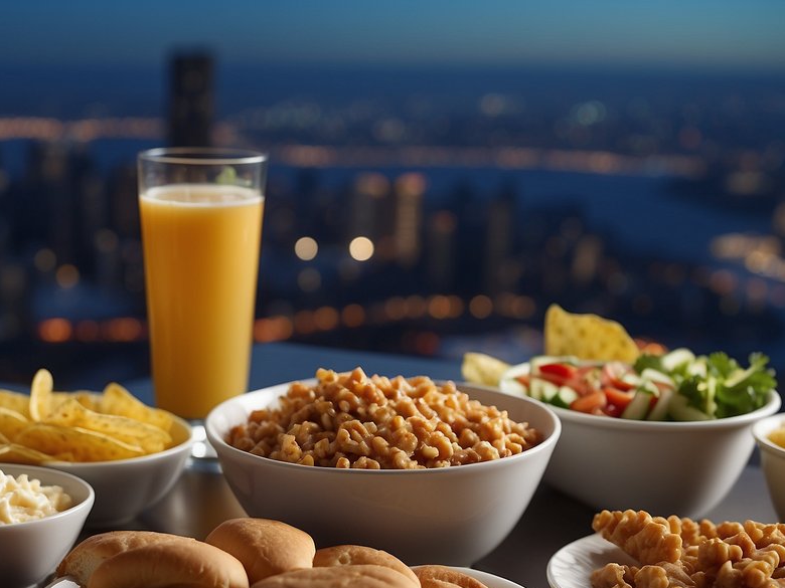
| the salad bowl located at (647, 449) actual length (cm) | 15.8 |
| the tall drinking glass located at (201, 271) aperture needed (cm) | 7.6 |
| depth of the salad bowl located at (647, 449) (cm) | 113.8 |
